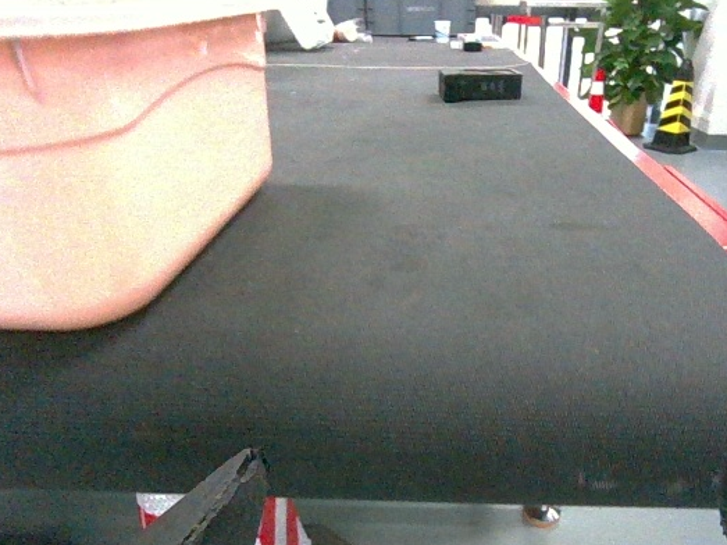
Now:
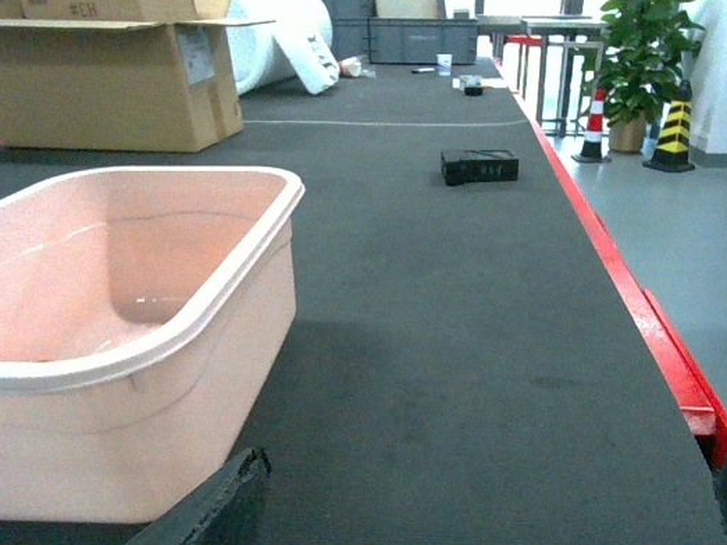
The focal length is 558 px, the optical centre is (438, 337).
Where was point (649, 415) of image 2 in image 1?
[685, 251]
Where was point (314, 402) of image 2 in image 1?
[288, 241]
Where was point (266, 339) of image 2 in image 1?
[231, 167]
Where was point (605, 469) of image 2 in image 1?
[637, 291]
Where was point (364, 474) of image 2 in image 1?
[344, 295]
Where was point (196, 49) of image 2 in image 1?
out of view
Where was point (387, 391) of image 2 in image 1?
[374, 233]
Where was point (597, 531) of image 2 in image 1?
[632, 344]
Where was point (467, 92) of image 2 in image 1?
[466, 48]
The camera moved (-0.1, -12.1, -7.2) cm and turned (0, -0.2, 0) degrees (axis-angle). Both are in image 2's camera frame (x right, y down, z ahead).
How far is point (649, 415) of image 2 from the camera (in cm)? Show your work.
In image 1: (685, 251)
Lens distortion: small
With the camera's turn undone = (685, 251) rotated by (0, 0.2, 0) degrees = (687, 251)
Shift in y = 251 - 415 = -164 px
Pixels from centre = 251 - 337 = -86 px
Depth = (focal length * move down - pixels from centre * move ahead) / shift = (558 * (-12.1) - (-86) * (-7.2)) / (-164) = (-6751.8 - 619.2) / (-164) = -7371 / (-164) = 44.9 cm
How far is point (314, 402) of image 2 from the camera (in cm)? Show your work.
In image 1: (288, 241)
Lens distortion: small
With the camera's turn undone = (288, 241) rotated by (0, 0.2, 0) degrees = (290, 241)
Shift in y = 241 - 402 = -161 px
Pixels from centre = 241 - 337 = -96 px
Depth = (focal length * move down - pixels from centre * move ahead) / shift = (558 * (-12.1) - (-96) * (-7.2)) / (-161) = (-6751.8 - 691.2) / (-161) = -7443 / (-161) = 46.2 cm
